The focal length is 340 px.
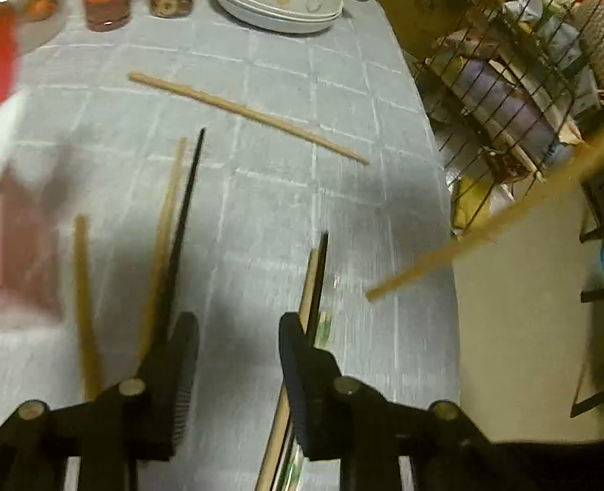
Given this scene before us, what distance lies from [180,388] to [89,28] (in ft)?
1.32

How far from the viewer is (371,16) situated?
1.504ft

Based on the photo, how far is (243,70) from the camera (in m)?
0.30

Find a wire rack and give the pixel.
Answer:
(542, 59)

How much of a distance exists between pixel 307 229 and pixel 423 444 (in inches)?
7.69

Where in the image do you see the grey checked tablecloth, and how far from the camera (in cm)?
[306,75], 33.0 cm

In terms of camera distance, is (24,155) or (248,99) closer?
(24,155)

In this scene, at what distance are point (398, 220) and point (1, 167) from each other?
0.28 m

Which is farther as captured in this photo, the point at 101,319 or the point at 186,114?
the point at 186,114

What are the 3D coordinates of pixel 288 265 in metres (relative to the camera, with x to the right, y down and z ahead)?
(-0.009, 0.014, 0.237)

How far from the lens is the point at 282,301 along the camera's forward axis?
225 millimetres

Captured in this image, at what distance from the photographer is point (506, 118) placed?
41.8 centimetres

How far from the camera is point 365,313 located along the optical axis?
0.24 metres

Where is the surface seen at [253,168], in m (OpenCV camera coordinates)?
(-0.037, -0.061, 0.259)

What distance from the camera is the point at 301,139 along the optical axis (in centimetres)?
28.9

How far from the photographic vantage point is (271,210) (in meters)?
0.25

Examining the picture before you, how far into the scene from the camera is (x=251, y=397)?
0.633 ft

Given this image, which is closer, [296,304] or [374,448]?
[374,448]

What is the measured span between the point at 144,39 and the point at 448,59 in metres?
0.46
